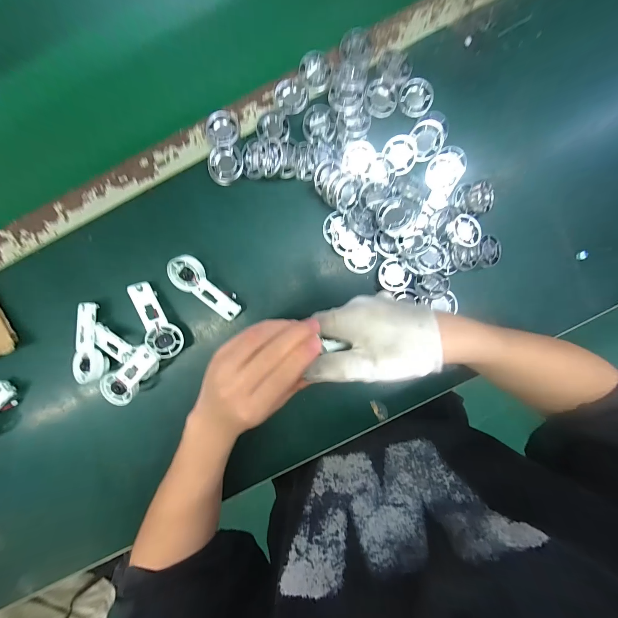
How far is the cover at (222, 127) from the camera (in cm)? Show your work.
Endpoints: (222, 109), (222, 146)
Actual size ~ 4.4 cm
Size in pixels = 146 - 109 = 37 px
Focal length ~ 270 px
Distance = focal length * actual size / size in pixels = 270 * 4.4 / 37 = 32.1 cm
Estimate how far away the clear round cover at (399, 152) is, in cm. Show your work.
Endpoints: (399, 134), (399, 176)
Actual size ~ 4.8 cm
Size in pixels = 176 - 134 = 42 px
Distance = focal length * actual size / size in pixels = 270 * 4.8 / 42 = 30.9 cm
